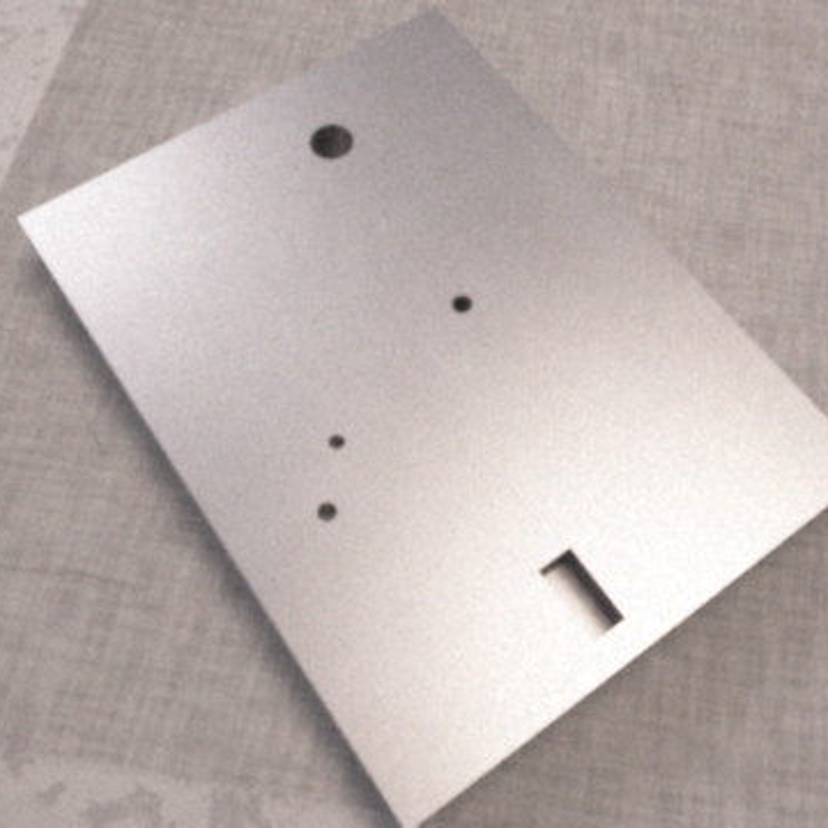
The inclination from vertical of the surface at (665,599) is 90 degrees.
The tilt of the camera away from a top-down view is 24 degrees.
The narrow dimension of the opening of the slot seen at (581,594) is 1.1 centimeters.
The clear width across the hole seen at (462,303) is 0.6 centimeters.
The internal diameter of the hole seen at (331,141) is 1.3 centimeters.
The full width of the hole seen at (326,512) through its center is 0.5 centimeters.
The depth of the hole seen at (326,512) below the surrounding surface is 0.8 centimeters.
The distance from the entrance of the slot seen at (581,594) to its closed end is 1.6 centimeters.
